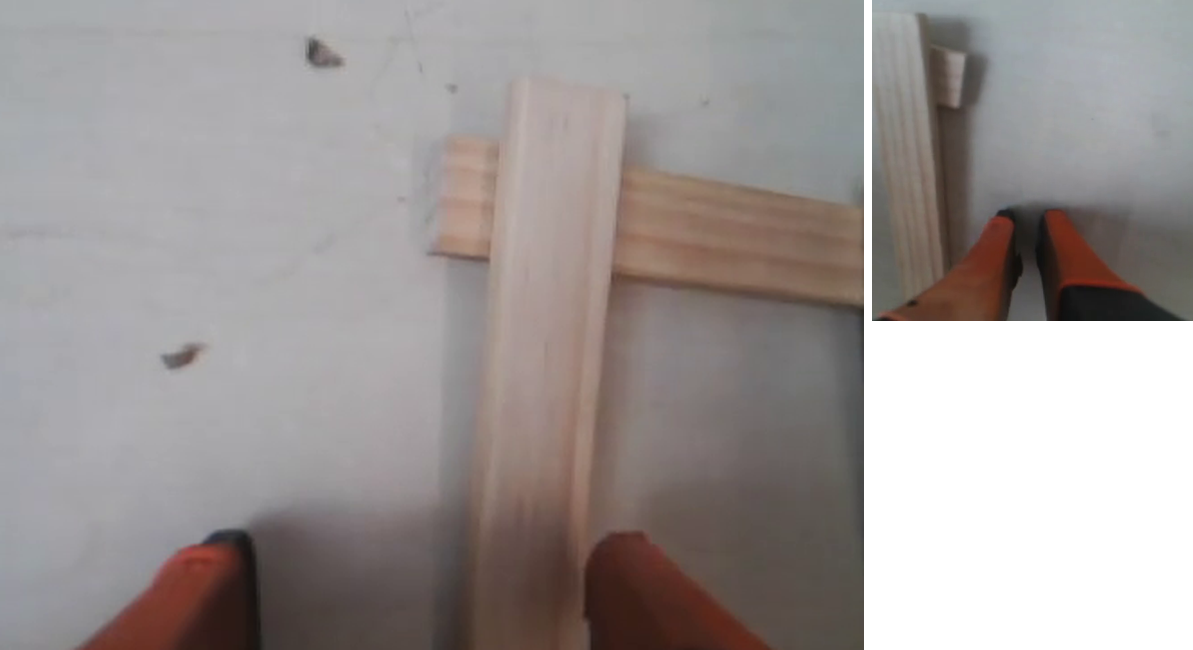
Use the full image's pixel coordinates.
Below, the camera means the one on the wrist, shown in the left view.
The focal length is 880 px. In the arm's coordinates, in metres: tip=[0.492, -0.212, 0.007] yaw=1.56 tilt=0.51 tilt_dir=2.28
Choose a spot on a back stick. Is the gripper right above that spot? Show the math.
Back stick: pixel (727, 235)
Spot straight below the gripper: (376, 557)
Gap right in the image ~ 0.061 m
Gap up in the image ~ 0.053 m
Image right, in the arm's axes = (cos(yaw), sin(yaw)) = (cos(1.56), sin(1.56)) = (0.011, 1.000)
Image up, in the arm's axes = (-sin(yaw), cos(yaw)) = (-1.000, 0.011)
Move = gap right * image right + gap up * image up = 0.061 * (0.011, 1.000) + 0.053 * (-1.000, 0.011) = (-0.052, 0.062) m
New position = tip + move = (0.492, -0.212) + (-0.052, 0.062) = (0.440, -0.150) m
Distance to move = sqrt((-0.052)**2 + 0.062**2) = 0.081 m
Lined up (within 0.02 m)? 0.081 >= 0.02, so no
